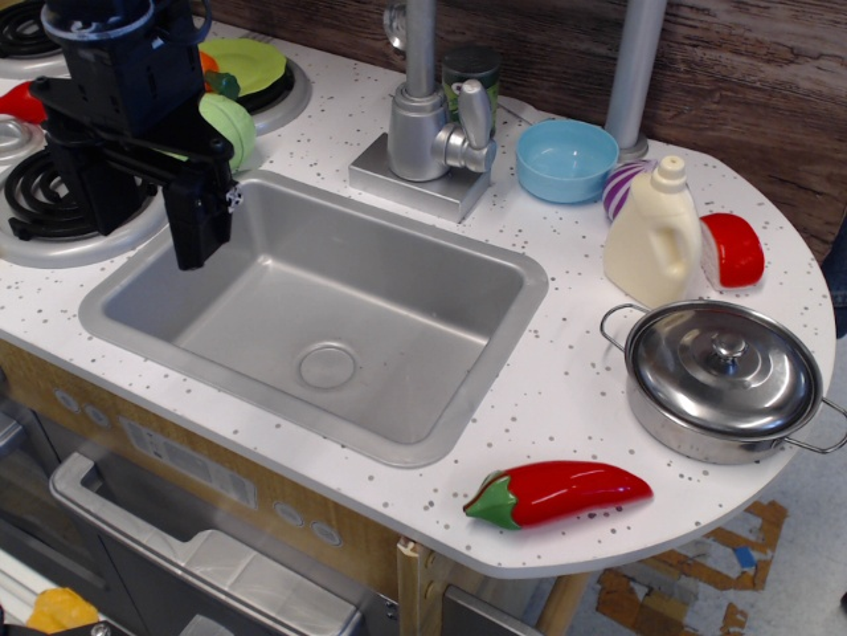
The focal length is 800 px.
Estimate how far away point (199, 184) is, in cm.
32.6
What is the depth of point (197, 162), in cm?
32.9
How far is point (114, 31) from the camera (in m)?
0.29
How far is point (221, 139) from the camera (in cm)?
32.2
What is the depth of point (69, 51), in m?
0.30
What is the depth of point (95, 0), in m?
0.28
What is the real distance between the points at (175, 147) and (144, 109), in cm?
2.0
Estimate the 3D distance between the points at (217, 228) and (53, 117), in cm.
8.2
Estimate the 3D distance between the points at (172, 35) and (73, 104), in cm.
5.4
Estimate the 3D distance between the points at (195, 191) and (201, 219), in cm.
1.5
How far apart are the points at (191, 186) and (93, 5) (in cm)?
7.4
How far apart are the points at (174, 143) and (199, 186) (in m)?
0.02
